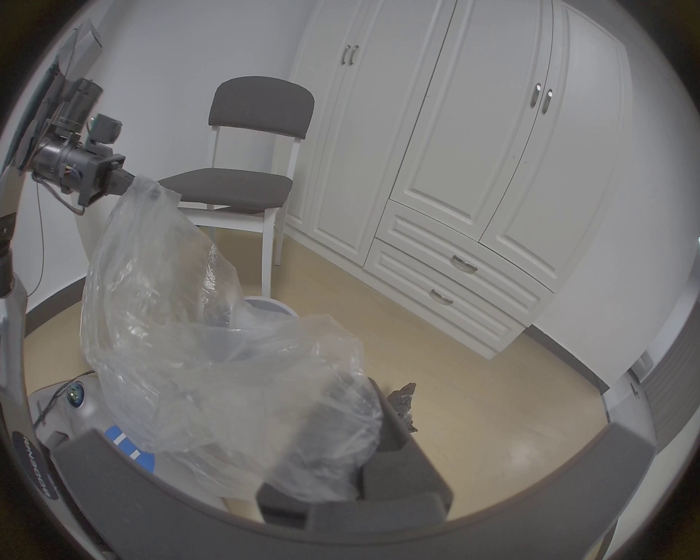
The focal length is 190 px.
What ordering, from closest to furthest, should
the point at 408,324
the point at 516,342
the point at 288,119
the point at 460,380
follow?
the point at 288,119 → the point at 460,380 → the point at 408,324 → the point at 516,342

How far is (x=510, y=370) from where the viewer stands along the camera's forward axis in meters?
0.752

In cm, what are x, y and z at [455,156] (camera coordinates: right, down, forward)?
(38.0, -44.5, 55.4)

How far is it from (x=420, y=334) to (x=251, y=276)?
0.812 m

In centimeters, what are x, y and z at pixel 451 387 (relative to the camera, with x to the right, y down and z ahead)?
(39.1, 41.0, 62.0)

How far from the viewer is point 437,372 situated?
2.174ft

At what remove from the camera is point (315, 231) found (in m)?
1.041

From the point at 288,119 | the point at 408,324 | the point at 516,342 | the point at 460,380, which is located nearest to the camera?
the point at 288,119

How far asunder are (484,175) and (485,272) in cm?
36.2

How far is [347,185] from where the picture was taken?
2.707 feet

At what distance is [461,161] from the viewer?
551 mm

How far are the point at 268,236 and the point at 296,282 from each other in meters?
0.434

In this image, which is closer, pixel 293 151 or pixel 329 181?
pixel 293 151

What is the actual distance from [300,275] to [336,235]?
0.918ft

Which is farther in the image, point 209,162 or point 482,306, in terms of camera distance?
point 482,306

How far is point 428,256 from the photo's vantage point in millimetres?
755

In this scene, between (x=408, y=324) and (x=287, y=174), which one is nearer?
(x=287, y=174)

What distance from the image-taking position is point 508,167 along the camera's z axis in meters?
0.470

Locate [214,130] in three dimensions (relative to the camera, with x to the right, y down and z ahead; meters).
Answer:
(-0.515, -0.569, 0.498)

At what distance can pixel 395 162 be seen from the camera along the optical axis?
677mm

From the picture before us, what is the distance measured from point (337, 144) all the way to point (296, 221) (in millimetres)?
499

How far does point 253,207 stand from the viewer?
1.253 ft

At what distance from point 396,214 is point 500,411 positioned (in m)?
0.943
